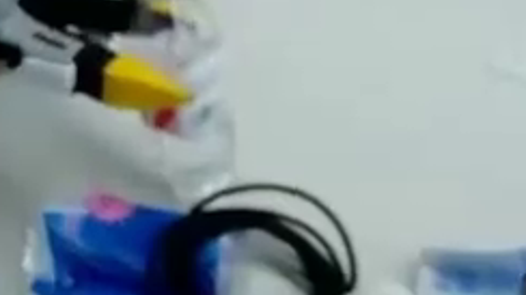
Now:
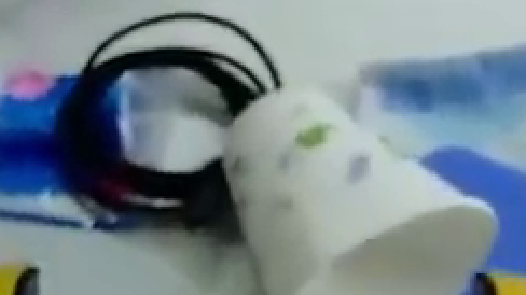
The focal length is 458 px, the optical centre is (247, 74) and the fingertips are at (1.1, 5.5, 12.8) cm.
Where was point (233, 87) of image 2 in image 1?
[313, 256]
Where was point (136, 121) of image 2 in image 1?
[225, 276]
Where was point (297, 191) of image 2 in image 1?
out of view
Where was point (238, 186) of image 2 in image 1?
out of view
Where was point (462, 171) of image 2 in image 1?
out of view
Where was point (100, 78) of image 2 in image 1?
[197, 234]
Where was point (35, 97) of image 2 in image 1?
[113, 222]
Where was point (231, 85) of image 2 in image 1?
[311, 254]
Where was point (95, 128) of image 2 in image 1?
[193, 281]
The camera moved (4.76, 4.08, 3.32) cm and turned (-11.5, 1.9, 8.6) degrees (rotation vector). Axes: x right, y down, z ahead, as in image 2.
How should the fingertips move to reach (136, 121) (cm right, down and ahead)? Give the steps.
Match in image 1: (225, 276)
Lens distortion: noticeable, but triangulation still works here
Without the rotation = (225, 276) rotated by (11.5, -1.9, -8.6) degrees = (234, 176)
Shift in x = 234 - 136 = 98 px
Pixels from centre = 234 - 247 = -13 px
Depth = (focal length * move right - pixels from centre * move ahead) / shift = (458 * 4.76 - (-13) * 3.32) / 98 = (2180.08 - (-43.16)) / 98 = 2223.24 / 98 = 22.7 cm
Right of the camera = (x - centre x) * depth / focal length = (136 - 247) * 22.7 / 458 = -5.5 cm
Down from the camera = (y - centre y) * depth / focal length = (121 - 74) * 22.7 / 458 = 2.3 cm
From the fingertips = (right, down, depth) - fingertips = (-5.5, 2.3, 22.7) - (1.1, 5.5, 12.8) = (-6.6, -3.2, 9.9) cm
Between the fingers? no
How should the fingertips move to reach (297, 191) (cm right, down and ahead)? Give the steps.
Match in image 1: out of view, so can't triangulate
Depth ≈ 11.9 cm
Right of the camera = (x - centre x) * depth / focal length = (297 - 247) * 11.9 / 458 = 1.3 cm
Down from the camera = (y - centre y) * depth / focal length = (191 - 74) * 11.9 / 458 = 3.0 cm
From the fingertips = (right, down, depth) - fingertips = (1.3, 3.0, 11.9) - (1.1, 5.5, 12.8) = (0.2, -2.5, -0.9) cm
Between the fingers? no
